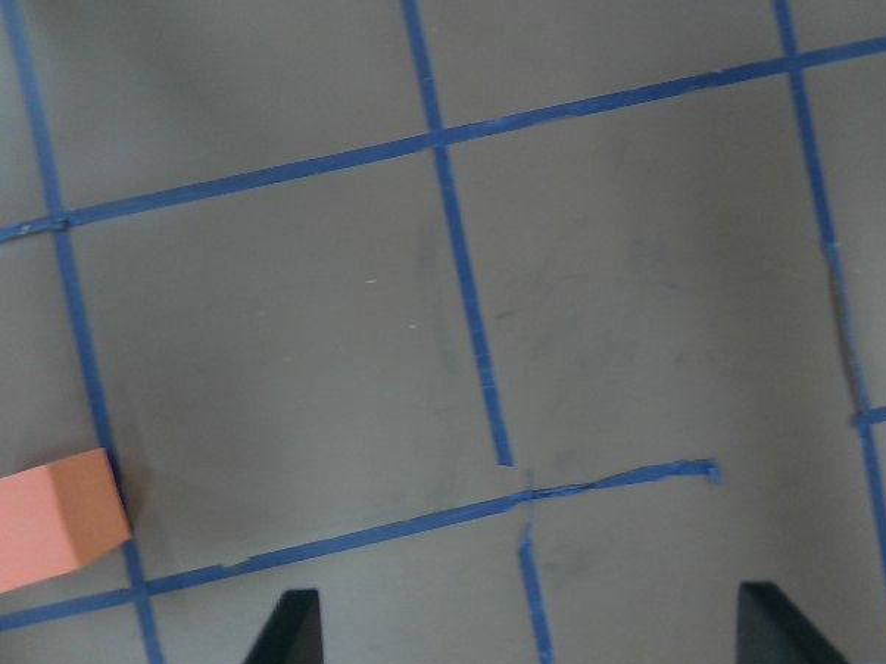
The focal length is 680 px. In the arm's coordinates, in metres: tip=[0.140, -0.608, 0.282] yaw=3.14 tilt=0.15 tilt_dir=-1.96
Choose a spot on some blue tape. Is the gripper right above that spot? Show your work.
Blue tape: at (479, 359)
Where the gripper would land: (473, 461)
Gap right in the image ≈ 0.006 m
Gap up in the image ≈ 0.066 m
Image right, in the arm's axes = (cos(yaw), sin(yaw)) = (cos(3.14), sin(3.14)) = (-1.000, 0.002)
Image up, in the arm's axes = (-sin(yaw), cos(yaw)) = (-0.002, -1.000)
Move = gap right × image right + gap up × image up = 0.006 × (-1.000, 0.002) + 0.066 × (-0.002, -1.000) = (-0.006, -0.066) m
Target = tip + move = (0.140, -0.608) + (-0.006, -0.066) = (0.134, -0.674) m
Length of the move = √((-0.006)² + (-0.066)²) = 0.066 m
Lined up (within 0.02 m)? 0.066 ≥ 0.02, so no
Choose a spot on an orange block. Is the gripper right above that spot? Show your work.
Orange block: at (64, 518)
Where the gripper would land: (473, 461)
Gap right in the image ≈ -0.228 m
Gap up in the image ≈ -0.018 m
Image right, in the arm's axes = (cos(yaw), sin(yaw)) = (cos(3.14), sin(3.14)) = (-1.000, 0.002)
Image up, in the arm's axes = (-sin(yaw), cos(yaw)) = (-0.002, -1.000)
Move = gap right × image right + gap up × image up = -0.228 × (-1.000, 0.002) + (-0.018) × (-0.002, -1.000) = (0.228, 0.018) m
Target = tip + move = (0.140, -0.608) + (0.228, 0.018) = (0.368, -0.590) m
Length of the move = √(0.228² + 0.018²) = 0.229 m
Lined up (within 0.02 m)? 0.229 ≥ 0.02, so no
